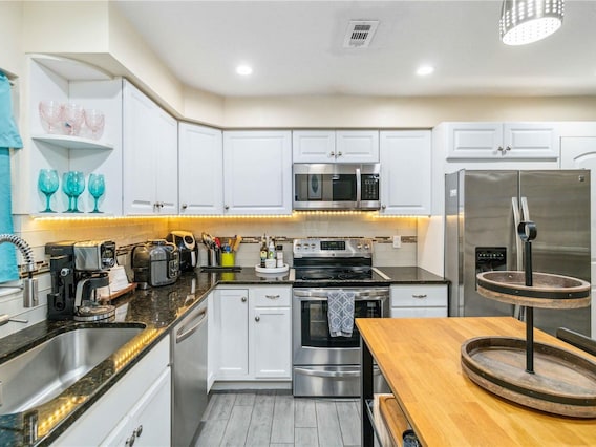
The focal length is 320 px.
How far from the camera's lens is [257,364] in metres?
2.68

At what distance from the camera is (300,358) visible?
8.73ft

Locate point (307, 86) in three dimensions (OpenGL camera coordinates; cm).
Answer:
(9, 118, -276)

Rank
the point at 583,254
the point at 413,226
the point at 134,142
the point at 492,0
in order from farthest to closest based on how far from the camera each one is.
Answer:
the point at 413,226 → the point at 583,254 → the point at 134,142 → the point at 492,0

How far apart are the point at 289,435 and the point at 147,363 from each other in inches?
51.3

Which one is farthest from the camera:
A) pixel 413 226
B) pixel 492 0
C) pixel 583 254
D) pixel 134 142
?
pixel 413 226

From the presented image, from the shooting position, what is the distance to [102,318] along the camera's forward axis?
1.63 m

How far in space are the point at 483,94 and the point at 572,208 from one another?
48.5 inches

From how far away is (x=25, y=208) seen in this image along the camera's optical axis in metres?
1.57

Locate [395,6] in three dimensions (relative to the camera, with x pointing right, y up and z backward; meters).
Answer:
(0.52, 1.16, -1.72)

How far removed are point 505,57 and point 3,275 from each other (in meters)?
3.25

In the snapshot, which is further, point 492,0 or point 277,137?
point 277,137

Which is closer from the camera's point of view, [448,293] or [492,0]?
[492,0]

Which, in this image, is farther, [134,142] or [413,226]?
[413,226]

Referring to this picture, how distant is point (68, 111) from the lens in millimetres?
1657

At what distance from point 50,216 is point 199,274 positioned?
146cm

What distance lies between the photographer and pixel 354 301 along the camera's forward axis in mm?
2629

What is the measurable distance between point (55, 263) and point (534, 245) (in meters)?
3.12

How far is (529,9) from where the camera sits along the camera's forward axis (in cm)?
102

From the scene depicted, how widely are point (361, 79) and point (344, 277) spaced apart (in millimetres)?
1677

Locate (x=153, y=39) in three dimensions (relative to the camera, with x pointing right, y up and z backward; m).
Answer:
(-0.91, 1.16, -2.00)

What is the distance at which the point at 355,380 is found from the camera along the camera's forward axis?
2639mm

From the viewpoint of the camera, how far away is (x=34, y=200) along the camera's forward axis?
1.60 meters
